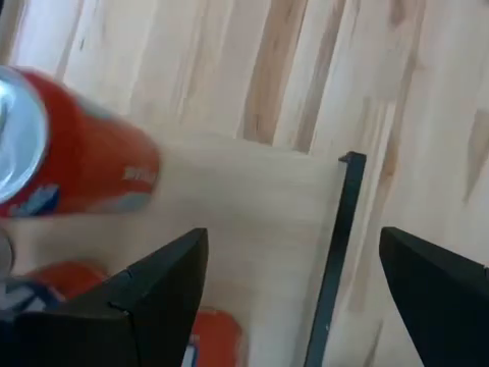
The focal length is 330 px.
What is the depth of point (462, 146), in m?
0.389
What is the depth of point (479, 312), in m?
0.064
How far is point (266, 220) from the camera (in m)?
0.242
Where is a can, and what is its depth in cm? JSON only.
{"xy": [44, 157], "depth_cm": 12.4}
